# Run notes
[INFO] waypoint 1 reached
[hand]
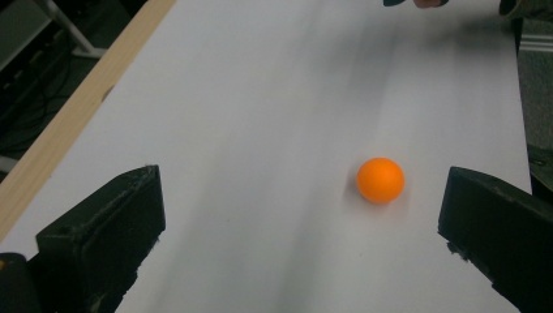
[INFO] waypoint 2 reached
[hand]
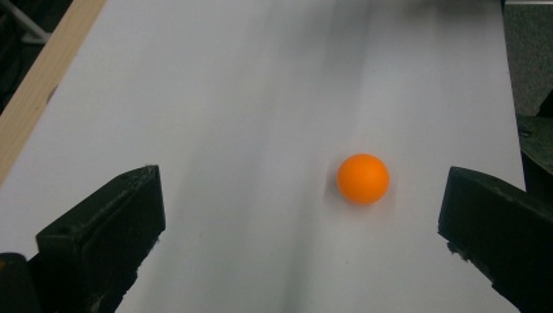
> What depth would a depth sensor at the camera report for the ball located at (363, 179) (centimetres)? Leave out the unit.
21.4
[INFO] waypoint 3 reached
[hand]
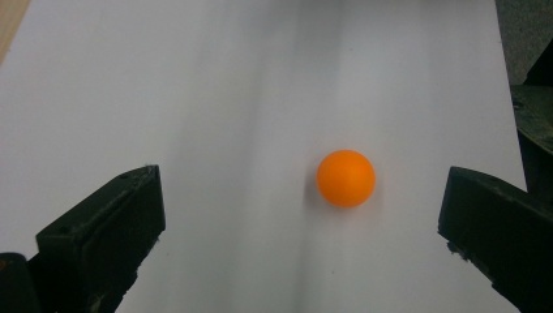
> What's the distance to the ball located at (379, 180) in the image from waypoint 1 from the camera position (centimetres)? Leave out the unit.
23.9
